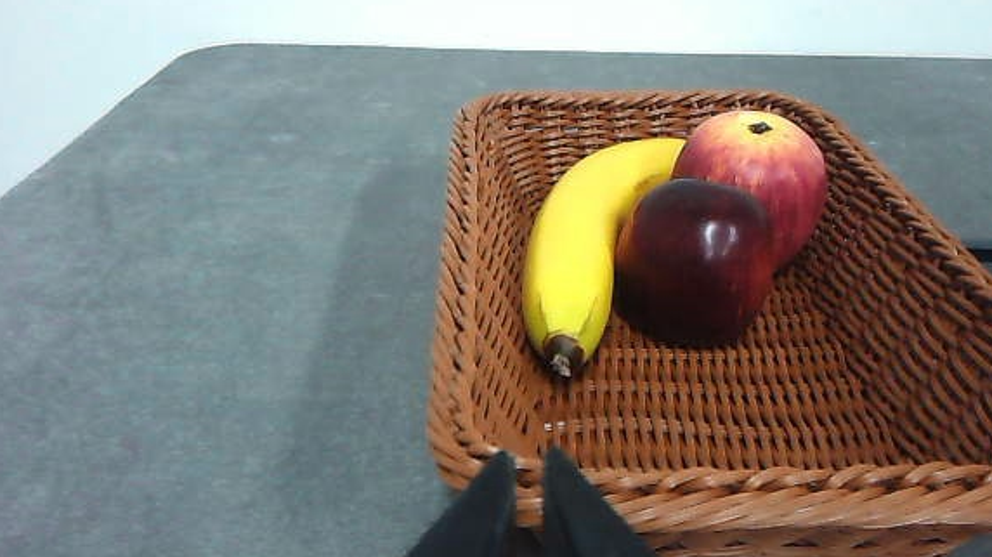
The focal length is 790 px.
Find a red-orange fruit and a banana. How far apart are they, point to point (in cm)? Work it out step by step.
Red-orange fruit: at (760, 170), depth: about 33.6 cm
Banana: at (578, 238), depth: about 32.5 cm
Difference across the image: about 8.4 cm
Depth difference = 33.6 - 32.5 = 1.1 cm
Total distance = sqrt(difference across the image^2 + depth difference^2) = sqrt(8.4^2 + 1.1^2) = 8.5 cm
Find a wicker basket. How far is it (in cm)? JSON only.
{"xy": [743, 500], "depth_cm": 19.5}
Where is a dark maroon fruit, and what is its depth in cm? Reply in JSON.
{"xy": [694, 257], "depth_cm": 30.1}
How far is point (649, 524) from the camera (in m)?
0.193
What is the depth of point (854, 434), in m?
0.287
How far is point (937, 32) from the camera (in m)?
0.721
